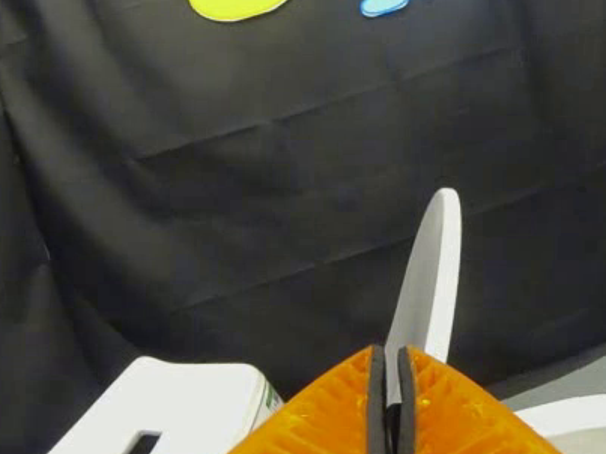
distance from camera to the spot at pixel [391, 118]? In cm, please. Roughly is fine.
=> 98 cm
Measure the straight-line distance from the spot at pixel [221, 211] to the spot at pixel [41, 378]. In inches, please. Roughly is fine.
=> 23 in
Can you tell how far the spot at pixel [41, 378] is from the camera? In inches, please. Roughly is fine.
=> 34 in
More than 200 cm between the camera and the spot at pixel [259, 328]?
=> nope
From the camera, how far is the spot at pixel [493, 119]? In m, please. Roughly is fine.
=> 0.98 m
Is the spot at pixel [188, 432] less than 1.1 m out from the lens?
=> yep
